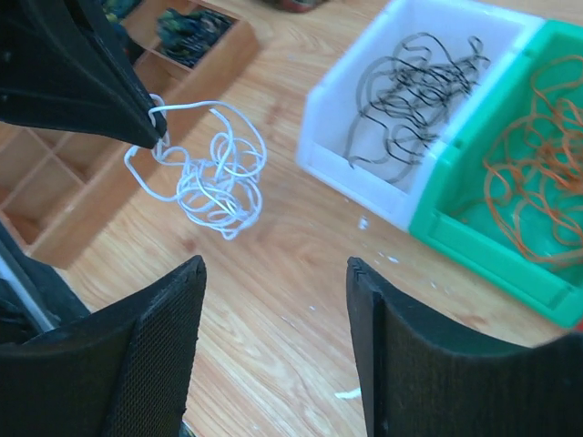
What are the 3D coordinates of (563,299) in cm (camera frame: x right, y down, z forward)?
(16.9, 5.0, 24.1)

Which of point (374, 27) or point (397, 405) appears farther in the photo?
point (374, 27)

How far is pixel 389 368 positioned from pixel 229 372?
275mm

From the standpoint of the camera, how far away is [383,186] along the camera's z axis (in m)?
0.306

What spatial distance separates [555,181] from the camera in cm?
29.8

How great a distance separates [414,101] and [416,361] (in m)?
0.351

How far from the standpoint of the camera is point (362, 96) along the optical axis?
1.196 ft

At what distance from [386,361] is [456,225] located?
0.214m

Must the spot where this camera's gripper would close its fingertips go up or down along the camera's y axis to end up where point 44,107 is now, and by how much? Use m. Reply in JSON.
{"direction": "up", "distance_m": 0.073}

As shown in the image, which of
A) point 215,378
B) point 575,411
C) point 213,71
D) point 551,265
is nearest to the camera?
point 575,411

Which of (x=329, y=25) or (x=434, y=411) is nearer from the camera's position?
(x=434, y=411)

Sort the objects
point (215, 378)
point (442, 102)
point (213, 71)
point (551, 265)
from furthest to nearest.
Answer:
point (213, 71) > point (442, 102) > point (215, 378) > point (551, 265)

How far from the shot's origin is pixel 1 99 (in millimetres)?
181

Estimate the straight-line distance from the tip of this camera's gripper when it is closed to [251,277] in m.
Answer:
0.216

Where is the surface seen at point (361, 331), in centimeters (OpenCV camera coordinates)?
(2.1, 3.3, 11.6)

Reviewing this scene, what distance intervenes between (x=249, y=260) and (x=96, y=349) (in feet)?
0.993

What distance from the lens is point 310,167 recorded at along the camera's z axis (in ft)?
1.143

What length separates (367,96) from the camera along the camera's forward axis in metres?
0.372

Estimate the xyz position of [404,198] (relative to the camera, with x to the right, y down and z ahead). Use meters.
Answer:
(0.085, -0.015, 0.295)

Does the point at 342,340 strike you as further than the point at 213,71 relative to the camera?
No

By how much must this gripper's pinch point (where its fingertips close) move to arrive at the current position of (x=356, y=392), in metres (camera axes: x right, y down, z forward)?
(0.055, 0.113, 0.146)

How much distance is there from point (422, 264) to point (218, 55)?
31.3 cm

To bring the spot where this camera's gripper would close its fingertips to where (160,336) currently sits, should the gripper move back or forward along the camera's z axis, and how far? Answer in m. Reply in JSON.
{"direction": "back", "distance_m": 0.052}

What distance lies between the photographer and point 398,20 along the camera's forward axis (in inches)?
13.57

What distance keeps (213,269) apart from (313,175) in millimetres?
132

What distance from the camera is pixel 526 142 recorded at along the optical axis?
0.317 m

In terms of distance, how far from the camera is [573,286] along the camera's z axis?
0.818ft
